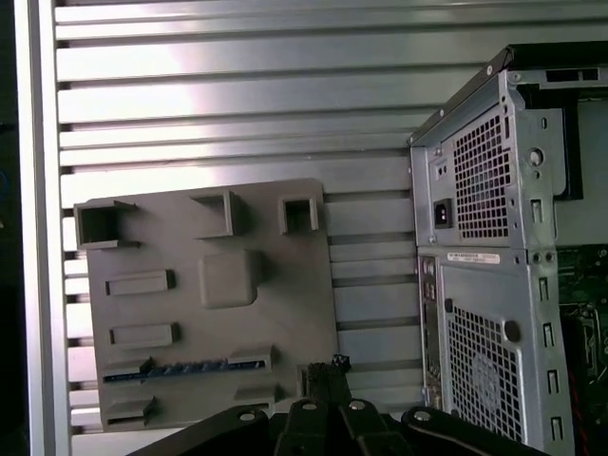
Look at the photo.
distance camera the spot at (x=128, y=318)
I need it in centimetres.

Roughly 34 cm

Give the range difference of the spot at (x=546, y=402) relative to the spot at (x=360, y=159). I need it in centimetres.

Roughly -18 cm

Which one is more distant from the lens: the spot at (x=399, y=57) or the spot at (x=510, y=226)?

The spot at (x=399, y=57)

